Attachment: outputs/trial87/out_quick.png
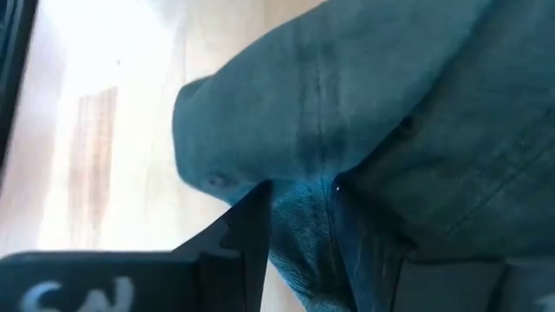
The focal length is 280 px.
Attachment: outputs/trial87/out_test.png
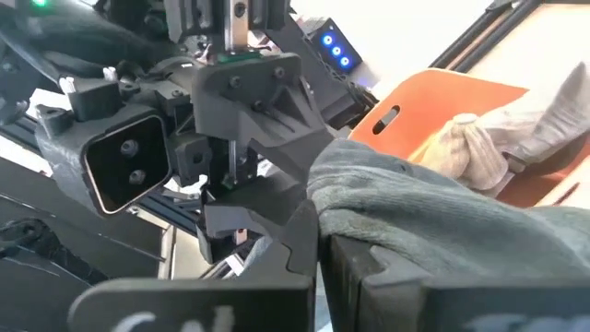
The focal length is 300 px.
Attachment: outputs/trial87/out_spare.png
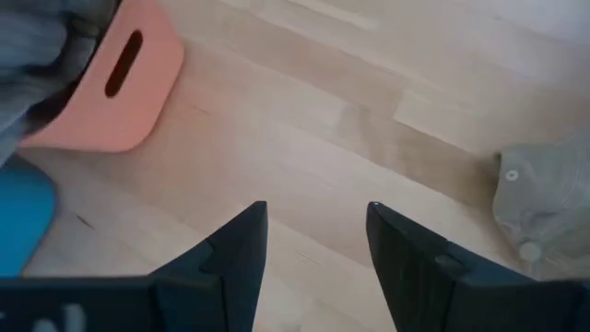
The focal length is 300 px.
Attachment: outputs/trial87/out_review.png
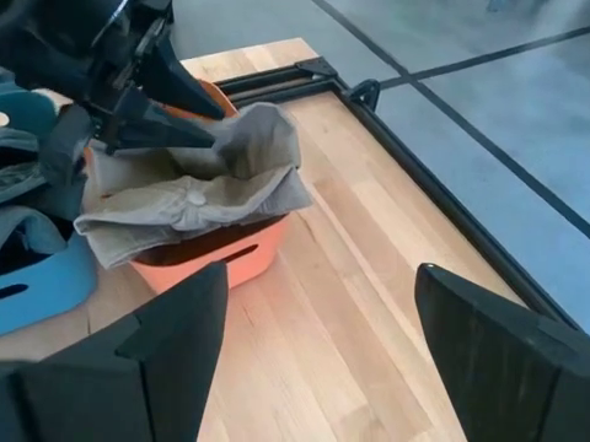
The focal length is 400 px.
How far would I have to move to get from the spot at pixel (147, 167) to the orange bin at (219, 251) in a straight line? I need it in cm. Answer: approx. 10.7 centimeters
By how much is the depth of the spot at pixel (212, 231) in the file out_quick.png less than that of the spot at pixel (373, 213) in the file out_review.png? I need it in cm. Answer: 50.3 centimeters
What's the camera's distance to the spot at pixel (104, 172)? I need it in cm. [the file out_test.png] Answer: approx. 14.4 centimeters
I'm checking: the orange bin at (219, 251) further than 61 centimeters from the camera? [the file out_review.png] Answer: no
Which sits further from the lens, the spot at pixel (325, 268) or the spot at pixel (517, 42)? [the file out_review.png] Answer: the spot at pixel (517, 42)
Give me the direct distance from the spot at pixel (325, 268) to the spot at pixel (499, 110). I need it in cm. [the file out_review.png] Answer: approx. 212.9 centimeters
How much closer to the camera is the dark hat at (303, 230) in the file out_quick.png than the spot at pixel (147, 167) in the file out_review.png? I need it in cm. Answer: 27.1 centimeters
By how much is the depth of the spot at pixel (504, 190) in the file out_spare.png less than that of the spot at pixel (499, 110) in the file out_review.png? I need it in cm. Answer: 197.1 centimeters
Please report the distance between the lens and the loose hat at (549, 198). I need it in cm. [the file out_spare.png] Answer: approx. 22.8 centimeters
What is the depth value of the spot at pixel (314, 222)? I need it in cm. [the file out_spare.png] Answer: approx. 29.5 centimeters
